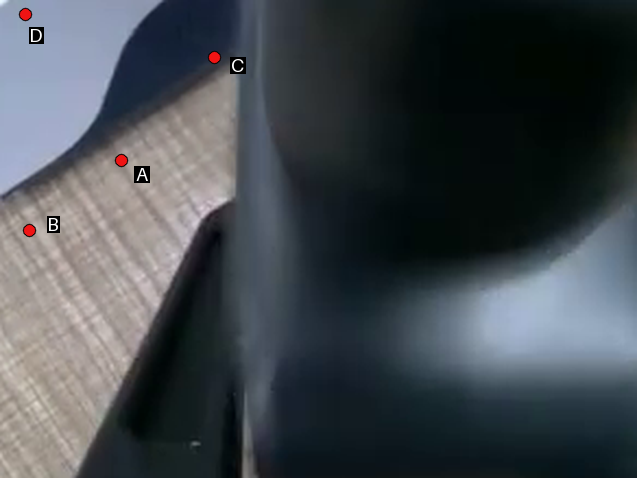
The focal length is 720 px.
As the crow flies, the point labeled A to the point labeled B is 3 centimeters.
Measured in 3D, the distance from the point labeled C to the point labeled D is 6 centimeters.
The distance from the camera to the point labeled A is 17 centimeters.
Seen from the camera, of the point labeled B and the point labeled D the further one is the point labeled B.
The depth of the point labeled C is 17 centimeters.
